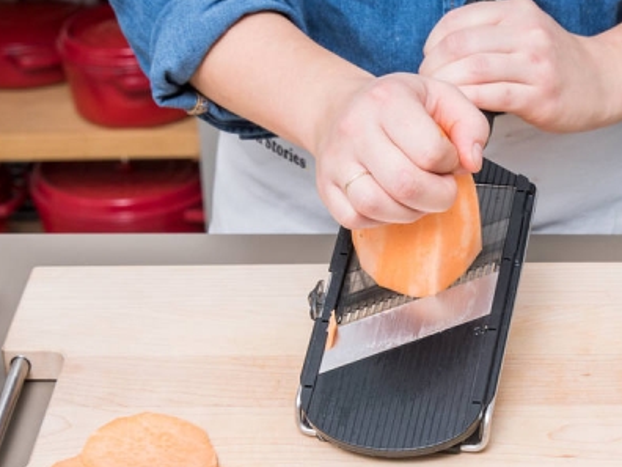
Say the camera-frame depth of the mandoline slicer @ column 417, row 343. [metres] 1.40 m
